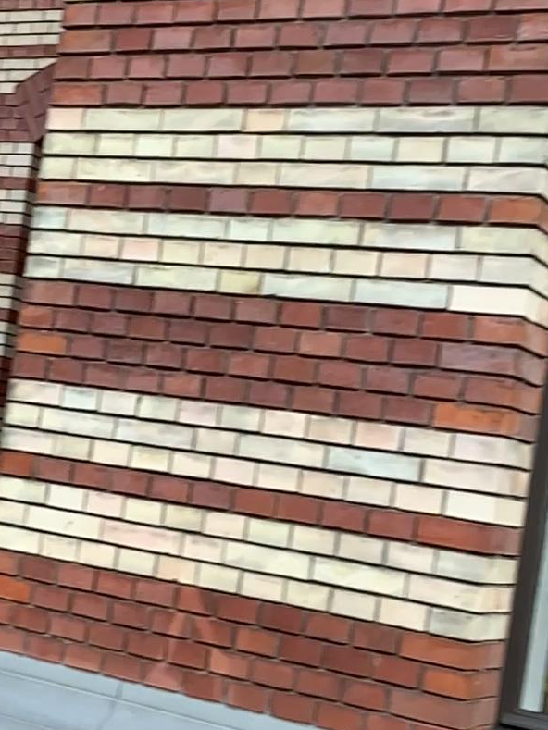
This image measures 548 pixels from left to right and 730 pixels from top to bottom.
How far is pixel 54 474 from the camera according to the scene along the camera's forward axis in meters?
4.03

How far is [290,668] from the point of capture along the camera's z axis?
3.66 metres

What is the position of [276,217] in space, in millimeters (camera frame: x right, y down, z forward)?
(3, -377, 3819)

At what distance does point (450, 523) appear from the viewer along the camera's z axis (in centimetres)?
354

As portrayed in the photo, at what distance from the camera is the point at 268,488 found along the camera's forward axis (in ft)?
12.3

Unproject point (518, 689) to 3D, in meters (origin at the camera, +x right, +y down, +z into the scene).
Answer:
(0.60, 0.79, 3.62)

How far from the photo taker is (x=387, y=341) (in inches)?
144

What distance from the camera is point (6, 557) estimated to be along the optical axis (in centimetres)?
407

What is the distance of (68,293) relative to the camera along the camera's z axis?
4.11 meters

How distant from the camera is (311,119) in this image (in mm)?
3811

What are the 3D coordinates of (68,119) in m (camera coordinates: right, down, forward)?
(-0.59, -0.70, 4.19)

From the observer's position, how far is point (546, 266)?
3.53 meters
